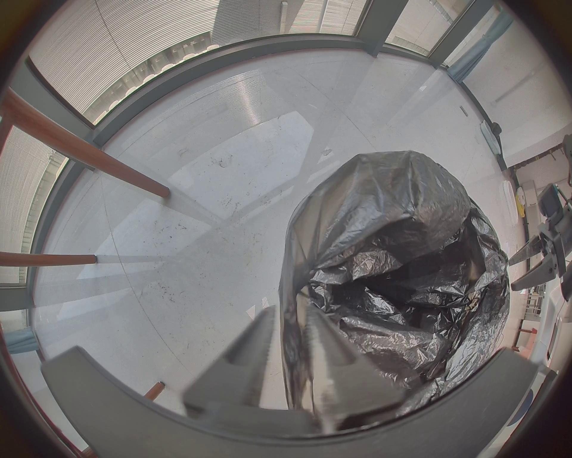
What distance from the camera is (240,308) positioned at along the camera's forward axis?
0.31 meters

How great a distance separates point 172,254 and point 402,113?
2.995ft

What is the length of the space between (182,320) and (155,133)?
52.5cm

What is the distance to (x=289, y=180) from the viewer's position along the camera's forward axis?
35.3cm

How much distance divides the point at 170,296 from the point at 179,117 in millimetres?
495

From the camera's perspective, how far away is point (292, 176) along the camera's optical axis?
0.35 meters

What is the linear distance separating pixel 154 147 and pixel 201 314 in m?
0.47

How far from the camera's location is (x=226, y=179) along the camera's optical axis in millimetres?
338

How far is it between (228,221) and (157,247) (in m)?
0.19

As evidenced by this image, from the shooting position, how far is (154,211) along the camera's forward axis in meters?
0.31

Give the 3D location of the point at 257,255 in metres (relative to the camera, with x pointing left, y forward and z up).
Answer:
(0.060, 0.327, -0.055)

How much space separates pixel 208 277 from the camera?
0.31m

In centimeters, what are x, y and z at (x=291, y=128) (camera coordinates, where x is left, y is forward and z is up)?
(-1.6, 36.9, 26.9)

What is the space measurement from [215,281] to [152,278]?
6.76 inches

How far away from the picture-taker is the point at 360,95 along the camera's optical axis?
16.45 inches

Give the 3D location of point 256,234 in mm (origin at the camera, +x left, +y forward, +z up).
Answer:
(63, 332, -10)

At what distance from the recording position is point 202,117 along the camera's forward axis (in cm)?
34.8

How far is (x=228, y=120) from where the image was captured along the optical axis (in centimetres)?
35.4
